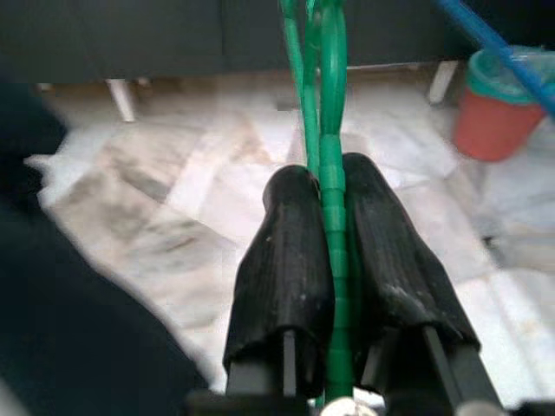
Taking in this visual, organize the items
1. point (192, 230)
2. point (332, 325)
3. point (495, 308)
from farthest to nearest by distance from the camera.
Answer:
point (192, 230) → point (495, 308) → point (332, 325)

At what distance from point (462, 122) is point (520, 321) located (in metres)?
0.582

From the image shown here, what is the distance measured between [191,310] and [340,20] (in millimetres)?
806

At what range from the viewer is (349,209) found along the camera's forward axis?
0.071m

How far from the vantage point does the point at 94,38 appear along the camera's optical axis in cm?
92.9

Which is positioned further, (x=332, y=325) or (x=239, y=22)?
(x=239, y=22)

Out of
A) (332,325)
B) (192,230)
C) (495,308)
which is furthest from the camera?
(192,230)

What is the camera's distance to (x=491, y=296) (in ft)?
2.646

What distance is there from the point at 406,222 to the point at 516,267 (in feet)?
3.211

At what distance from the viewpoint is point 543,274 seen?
83.7 cm

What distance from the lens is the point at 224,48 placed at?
38.47 inches

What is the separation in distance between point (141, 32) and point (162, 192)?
438 mm

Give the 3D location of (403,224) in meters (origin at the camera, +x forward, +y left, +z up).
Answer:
(0.066, -0.024, -0.004)

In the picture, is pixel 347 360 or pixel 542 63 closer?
pixel 347 360

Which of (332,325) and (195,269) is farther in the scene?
(195,269)

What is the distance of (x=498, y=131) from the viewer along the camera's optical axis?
976 millimetres

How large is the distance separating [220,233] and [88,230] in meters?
0.365

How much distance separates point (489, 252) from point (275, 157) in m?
0.656

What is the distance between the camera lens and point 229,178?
3.486ft

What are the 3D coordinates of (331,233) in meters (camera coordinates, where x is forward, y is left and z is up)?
(0.069, -0.011, -0.006)

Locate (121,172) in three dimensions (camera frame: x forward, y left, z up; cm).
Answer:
(108.6, 48.5, 9.2)

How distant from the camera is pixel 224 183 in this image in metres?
1.049

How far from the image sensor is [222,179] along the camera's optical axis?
1060mm
